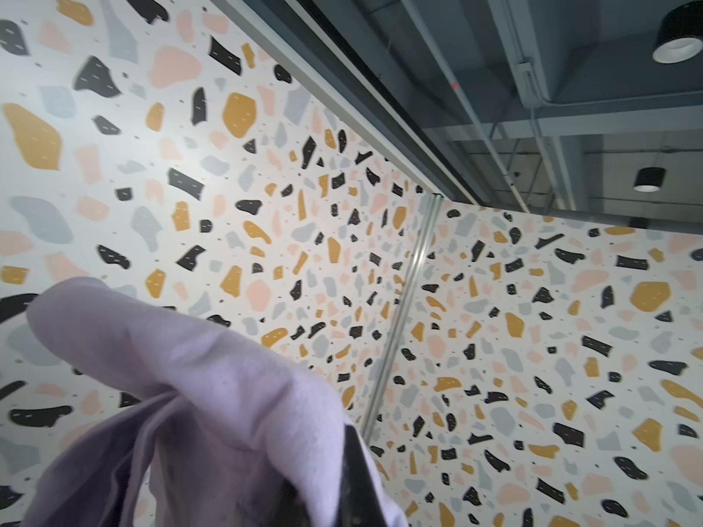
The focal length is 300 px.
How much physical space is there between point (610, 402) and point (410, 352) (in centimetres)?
44.9

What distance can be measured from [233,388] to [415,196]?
857 mm

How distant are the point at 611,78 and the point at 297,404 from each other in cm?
352.3

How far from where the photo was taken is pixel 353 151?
0.669 meters

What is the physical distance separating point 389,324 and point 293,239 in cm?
45.7

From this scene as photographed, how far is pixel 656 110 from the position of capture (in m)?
2.368

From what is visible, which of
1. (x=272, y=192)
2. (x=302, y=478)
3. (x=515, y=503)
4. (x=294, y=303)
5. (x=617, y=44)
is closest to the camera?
(x=302, y=478)

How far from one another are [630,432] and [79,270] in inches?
39.05

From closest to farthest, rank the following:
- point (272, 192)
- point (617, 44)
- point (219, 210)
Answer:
point (219, 210) < point (272, 192) < point (617, 44)

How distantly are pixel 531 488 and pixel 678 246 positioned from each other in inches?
22.41

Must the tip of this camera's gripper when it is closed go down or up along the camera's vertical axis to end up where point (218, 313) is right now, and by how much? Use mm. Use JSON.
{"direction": "down", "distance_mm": 28}

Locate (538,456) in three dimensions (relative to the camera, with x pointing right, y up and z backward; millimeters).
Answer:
(426, -414, -689)

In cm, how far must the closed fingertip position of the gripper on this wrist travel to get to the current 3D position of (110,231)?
42.6

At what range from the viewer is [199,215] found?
0.451 m

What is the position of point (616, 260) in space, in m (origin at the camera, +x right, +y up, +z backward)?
(0.581, 0.005, -0.696)

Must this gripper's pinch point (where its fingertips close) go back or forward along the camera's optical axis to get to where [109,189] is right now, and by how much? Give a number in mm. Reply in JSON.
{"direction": "forward", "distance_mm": 269}

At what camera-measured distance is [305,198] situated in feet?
1.959

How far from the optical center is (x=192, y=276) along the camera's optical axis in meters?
0.459

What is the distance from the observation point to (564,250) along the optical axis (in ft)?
2.471

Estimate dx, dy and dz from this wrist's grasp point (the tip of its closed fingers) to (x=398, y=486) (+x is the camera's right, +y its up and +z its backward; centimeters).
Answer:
(14.2, -55.3, -75.4)

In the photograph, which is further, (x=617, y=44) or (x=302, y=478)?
(x=617, y=44)

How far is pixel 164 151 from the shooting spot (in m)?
0.399

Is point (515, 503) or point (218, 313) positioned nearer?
point (218, 313)

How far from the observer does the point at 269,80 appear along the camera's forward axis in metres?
0.495

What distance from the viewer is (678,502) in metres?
0.563

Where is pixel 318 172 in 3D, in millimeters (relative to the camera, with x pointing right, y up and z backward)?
(-71, 173, -611)

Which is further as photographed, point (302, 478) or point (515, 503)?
point (515, 503)
